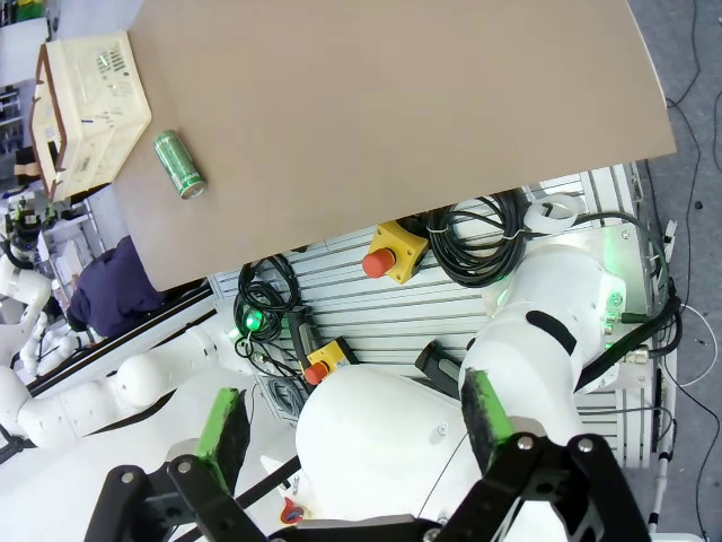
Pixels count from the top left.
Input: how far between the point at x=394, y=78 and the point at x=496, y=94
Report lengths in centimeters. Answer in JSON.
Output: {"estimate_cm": 11.7}
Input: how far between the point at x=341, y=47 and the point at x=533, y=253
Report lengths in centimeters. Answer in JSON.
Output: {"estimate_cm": 35.2}
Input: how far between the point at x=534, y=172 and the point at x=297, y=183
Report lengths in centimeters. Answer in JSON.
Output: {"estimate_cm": 32.7}
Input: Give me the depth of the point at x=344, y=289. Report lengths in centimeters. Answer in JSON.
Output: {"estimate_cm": 79.4}
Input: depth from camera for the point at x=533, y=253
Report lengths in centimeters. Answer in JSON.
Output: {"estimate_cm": 50.5}
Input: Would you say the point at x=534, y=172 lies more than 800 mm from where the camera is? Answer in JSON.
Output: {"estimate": false}
